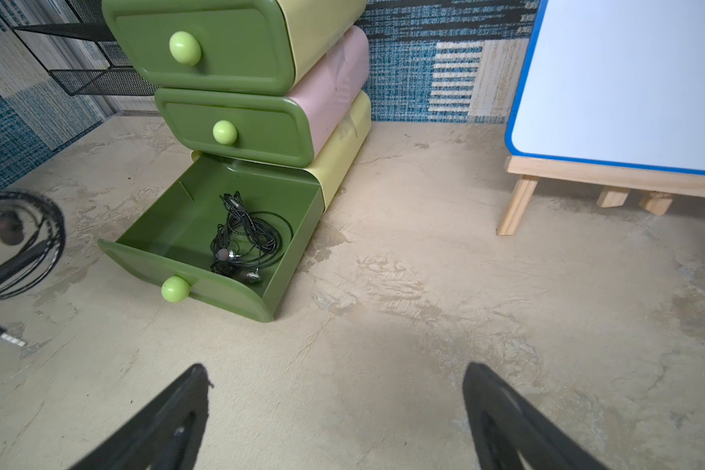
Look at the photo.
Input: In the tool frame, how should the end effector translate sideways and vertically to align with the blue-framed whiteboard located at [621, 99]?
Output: To center the blue-framed whiteboard located at [621, 99] on the tool axis, the gripper moves 23 cm to the right and 8 cm up.
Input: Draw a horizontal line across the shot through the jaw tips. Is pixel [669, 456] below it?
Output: Yes.
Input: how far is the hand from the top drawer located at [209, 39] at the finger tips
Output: The distance from the fingertips to the top drawer located at [209, 39] is 27 cm.
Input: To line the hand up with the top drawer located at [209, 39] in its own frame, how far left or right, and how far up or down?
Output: The alignment correction needed for the top drawer located at [209, 39] in the gripper's frame is 11 cm to the left and 12 cm up.
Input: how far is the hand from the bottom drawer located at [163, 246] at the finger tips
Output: The distance from the fingertips to the bottom drawer located at [163, 246] is 34 cm.
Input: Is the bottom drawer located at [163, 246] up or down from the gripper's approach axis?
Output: For pointing at the bottom drawer located at [163, 246], the required vertical shift in gripper coordinates is down.
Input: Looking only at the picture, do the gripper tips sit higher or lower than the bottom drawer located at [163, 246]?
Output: The gripper tips are lower in the picture.
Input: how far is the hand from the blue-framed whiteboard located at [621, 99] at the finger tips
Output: The distance from the fingertips to the blue-framed whiteboard located at [621, 99] is 30 cm.
